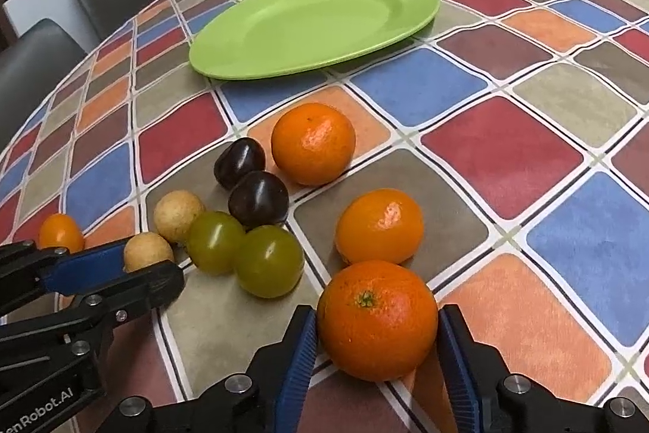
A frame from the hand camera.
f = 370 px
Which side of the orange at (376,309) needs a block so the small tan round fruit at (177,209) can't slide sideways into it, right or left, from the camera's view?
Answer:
left
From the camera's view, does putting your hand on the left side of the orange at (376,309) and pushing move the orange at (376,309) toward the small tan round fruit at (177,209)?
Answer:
no
